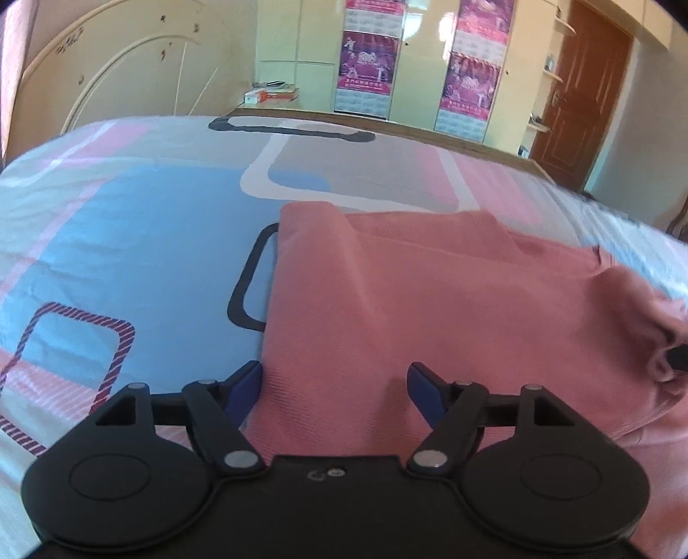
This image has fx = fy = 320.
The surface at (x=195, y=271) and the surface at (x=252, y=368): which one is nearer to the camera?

the surface at (x=252, y=368)

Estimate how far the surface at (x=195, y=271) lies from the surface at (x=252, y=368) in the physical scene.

0.11m

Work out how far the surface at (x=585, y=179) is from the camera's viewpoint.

2.49m

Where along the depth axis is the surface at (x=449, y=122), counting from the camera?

2.02m

